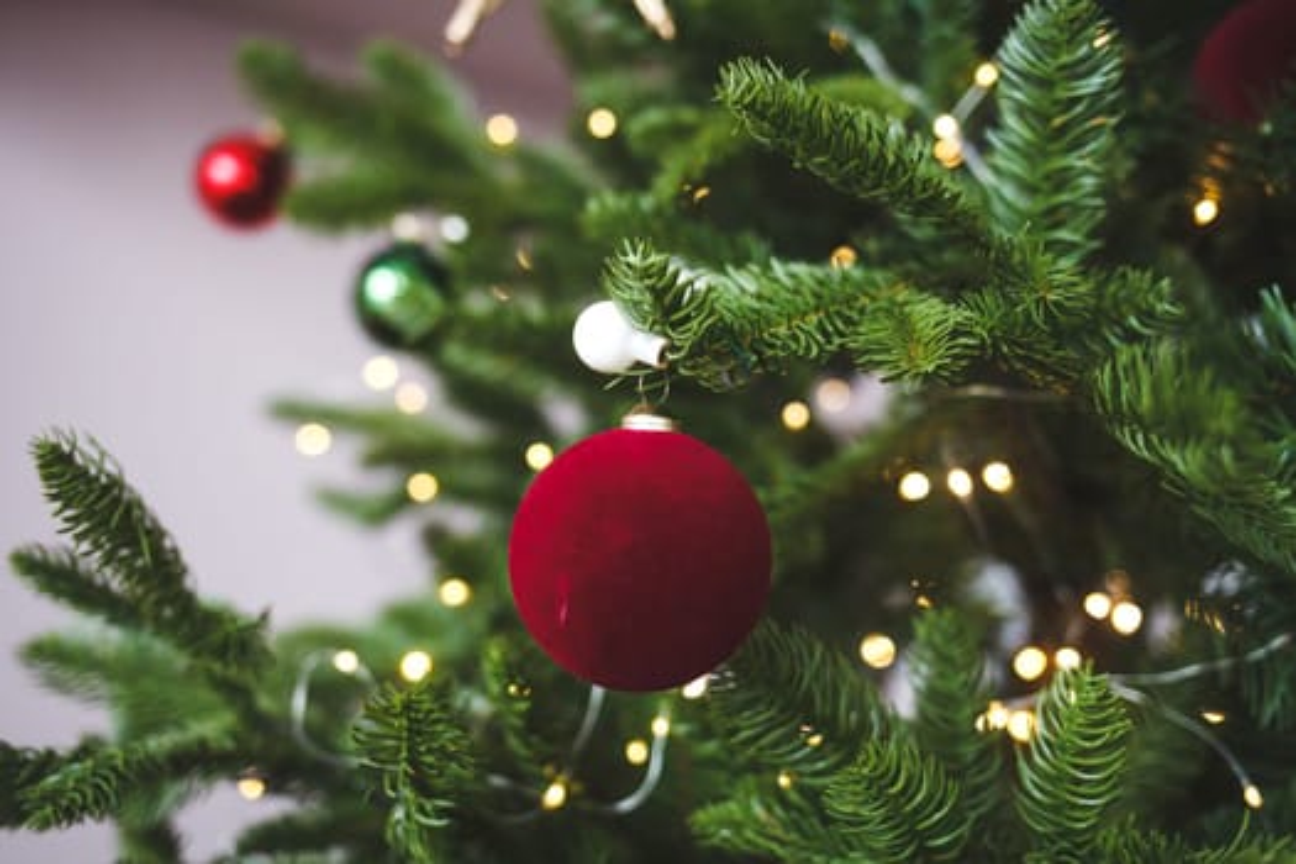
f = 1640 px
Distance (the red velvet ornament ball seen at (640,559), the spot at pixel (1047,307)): 13.2 centimeters
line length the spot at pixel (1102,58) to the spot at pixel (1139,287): 6.9 centimeters
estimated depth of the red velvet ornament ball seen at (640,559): 44.3 centimeters
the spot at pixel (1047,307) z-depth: 45.2 centimeters
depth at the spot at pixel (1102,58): 48.1 centimeters
